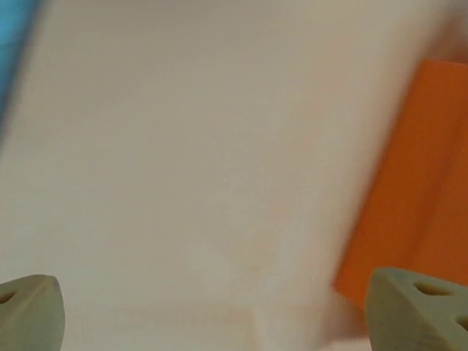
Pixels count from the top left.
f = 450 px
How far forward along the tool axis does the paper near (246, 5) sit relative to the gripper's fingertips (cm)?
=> 10.6 centimetres.
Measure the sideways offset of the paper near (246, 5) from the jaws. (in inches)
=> 0.5 inches right.
